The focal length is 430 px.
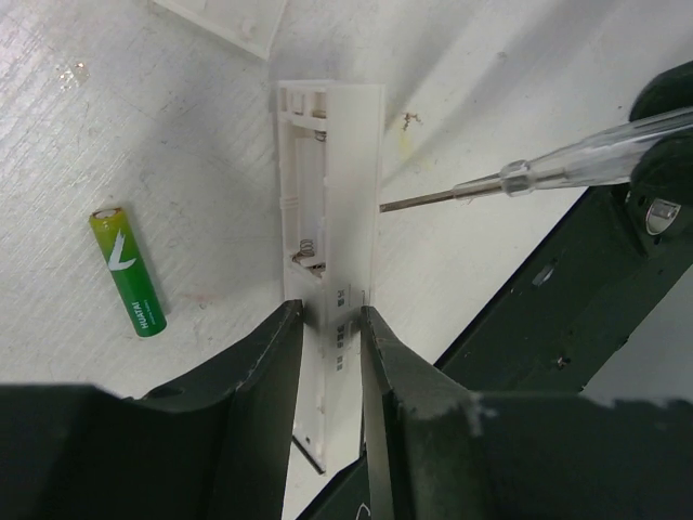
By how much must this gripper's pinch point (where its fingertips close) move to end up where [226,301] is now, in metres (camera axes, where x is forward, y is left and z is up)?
(0.009, 0.039, 0.003)

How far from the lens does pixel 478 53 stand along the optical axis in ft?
0.523

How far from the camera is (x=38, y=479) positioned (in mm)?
30

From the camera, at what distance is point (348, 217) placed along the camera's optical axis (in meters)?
0.126

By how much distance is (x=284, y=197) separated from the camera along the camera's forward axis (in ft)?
0.473

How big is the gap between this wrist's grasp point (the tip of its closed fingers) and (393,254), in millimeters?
47

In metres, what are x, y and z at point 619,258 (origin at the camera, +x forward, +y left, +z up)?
(0.255, -0.167, 0.004)

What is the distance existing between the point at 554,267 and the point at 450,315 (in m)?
0.070

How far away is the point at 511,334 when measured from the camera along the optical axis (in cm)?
24.1

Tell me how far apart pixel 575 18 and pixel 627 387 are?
28.7 centimetres

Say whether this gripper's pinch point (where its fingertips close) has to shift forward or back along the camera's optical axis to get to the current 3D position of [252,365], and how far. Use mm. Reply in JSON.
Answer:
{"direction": "back", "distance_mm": 59}

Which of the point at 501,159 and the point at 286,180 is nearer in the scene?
the point at 286,180

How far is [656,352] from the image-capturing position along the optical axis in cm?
33.1

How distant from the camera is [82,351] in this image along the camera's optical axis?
0.470 feet

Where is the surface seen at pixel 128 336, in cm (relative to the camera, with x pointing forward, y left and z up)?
(14.8, 7.5, -2.5)

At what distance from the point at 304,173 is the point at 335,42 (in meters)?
0.044

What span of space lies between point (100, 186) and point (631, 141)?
140mm

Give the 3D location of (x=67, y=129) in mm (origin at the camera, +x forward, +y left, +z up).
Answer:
(116, 76, 37)

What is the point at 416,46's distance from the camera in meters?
0.148

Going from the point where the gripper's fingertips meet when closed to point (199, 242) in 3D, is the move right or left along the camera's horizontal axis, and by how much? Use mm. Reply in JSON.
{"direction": "left", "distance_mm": 44}

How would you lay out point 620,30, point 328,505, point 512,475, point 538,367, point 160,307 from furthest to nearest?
point 538,367 > point 328,505 > point 620,30 > point 160,307 > point 512,475

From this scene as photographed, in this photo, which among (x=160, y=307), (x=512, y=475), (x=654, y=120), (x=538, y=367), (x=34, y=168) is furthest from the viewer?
(x=538, y=367)

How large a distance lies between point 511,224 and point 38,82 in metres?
0.189

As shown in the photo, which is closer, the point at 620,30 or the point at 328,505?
the point at 620,30

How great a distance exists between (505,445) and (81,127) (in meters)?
0.132

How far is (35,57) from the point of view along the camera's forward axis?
10.7cm

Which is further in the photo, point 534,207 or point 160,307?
point 534,207
